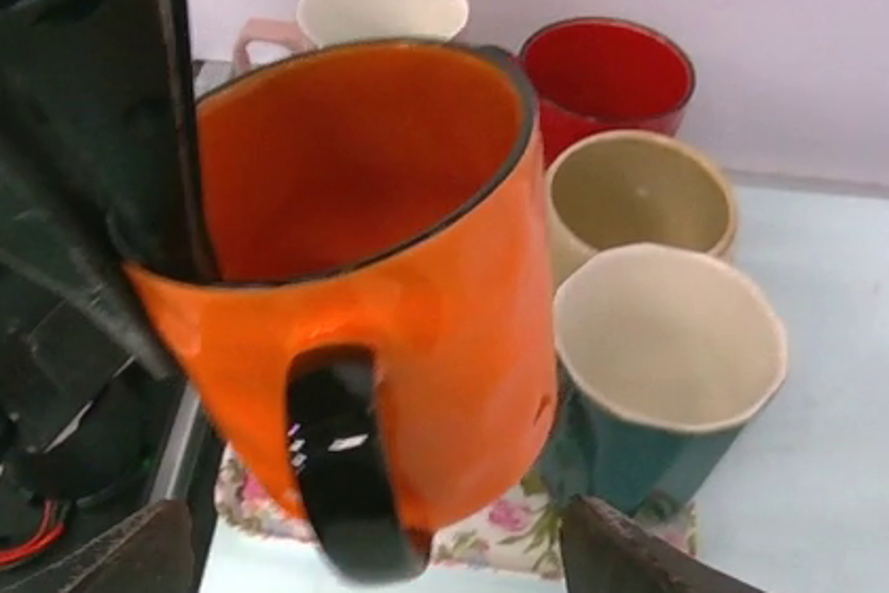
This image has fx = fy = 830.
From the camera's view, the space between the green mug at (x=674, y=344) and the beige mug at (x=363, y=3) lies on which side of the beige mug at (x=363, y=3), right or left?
right
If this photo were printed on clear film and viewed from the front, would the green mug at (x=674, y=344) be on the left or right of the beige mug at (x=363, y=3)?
right
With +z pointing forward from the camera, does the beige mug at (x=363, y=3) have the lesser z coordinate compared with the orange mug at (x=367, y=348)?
no
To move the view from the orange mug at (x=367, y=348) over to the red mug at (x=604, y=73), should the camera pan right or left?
right
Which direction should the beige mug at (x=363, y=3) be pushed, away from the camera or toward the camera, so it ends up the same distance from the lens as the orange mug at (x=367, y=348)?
toward the camera
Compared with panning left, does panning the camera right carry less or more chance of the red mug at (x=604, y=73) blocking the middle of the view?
more
